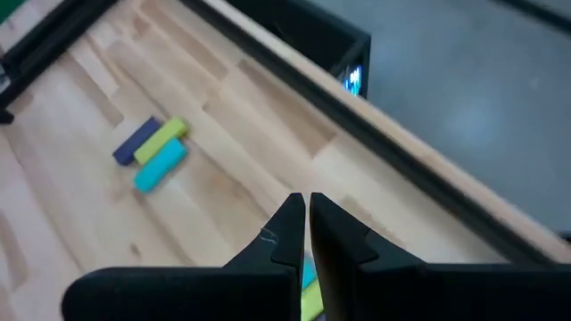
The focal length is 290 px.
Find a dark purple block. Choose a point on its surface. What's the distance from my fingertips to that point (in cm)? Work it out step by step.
Where the fingertips would meet: pixel (312, 207), depth ≈ 10.9 cm
Dark purple block: pixel (123, 154), depth ≈ 38.0 cm
Ahead = object depth − fingertip depth = 38.0 − 10.9 = 27.1 cm
Right of the fingertips ≈ -22.2 cm
Down from the fingertips ≈ -2.2 cm
Distance = √(ahead² + right² + down²) = √(27.1² + (-22.2)² + (-2.2)²) = 35.1 cm
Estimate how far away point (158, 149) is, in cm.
37.0
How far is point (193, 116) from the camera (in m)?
0.39
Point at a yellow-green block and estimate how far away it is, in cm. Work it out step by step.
Pixel: (173, 129)
Edges: (136, 158), (184, 121)
Size in pixels = √((184 − 136)² + (158 − 121)²) = 61 px
Physical size ≈ 7.8 cm
Distance from the camera = focal length × physical size / size in pixels = 290 × 7.8 / 61 = 37.1 cm
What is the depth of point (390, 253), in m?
0.06
